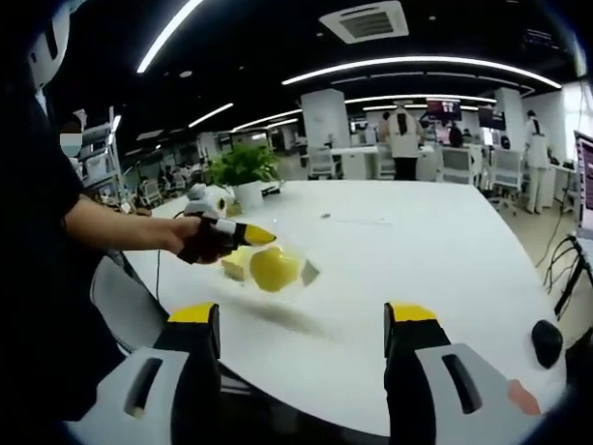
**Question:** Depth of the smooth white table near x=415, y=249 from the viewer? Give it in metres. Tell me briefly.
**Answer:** Roughly 0.450 m from the viewpoint.

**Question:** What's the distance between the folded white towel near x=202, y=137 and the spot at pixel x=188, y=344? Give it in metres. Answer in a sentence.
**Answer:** I don't see any folded white towel in this image.

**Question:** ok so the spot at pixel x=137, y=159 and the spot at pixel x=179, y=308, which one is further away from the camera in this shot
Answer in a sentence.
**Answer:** The spot at pixel x=137, y=159, it's more distant.

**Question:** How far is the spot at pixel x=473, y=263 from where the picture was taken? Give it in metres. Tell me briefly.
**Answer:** Around 0.333 m.

